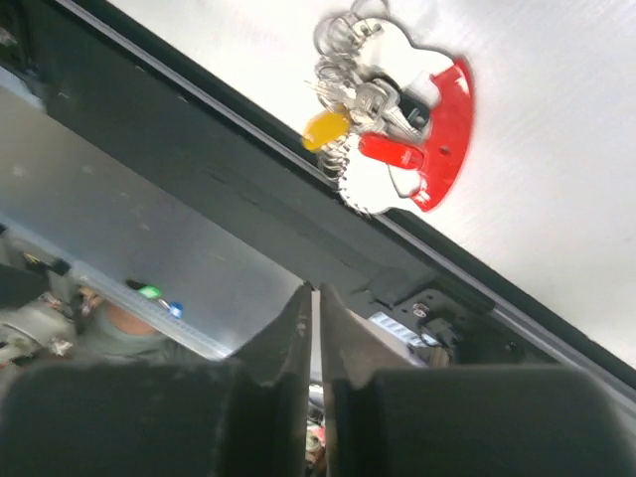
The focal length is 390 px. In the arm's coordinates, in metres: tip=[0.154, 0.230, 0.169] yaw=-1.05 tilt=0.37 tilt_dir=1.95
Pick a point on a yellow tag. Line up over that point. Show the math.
Yellow tag: at (330, 124)
Spot straight below the gripper: (403, 103)
Offset right in the picture: about -0.046 m
Offset up in the picture: about -0.020 m
Picture right, in the arm's axes = (cos(yaw), sin(yaw)) = (cos(-1.05), sin(-1.05)) = (0.498, -0.867)
Picture up, in the arm's axes = (-sin(yaw), cos(yaw)) = (0.867, 0.498)
Move = offset right * picture right + offset up * picture up = -0.046 * (0.498, -0.867) + (-0.020) * (0.867, 0.498) = (-0.040, 0.030) m
New position = tip + move = (0.154, 0.230) + (-0.040, 0.030) = (0.114, 0.260) m
Distance to move = sqrt((-0.040)^2 + 0.030^2) = 0.050 m
Lined up to begin with (within 0.02 m)? 0.050 >= 0.02, so no
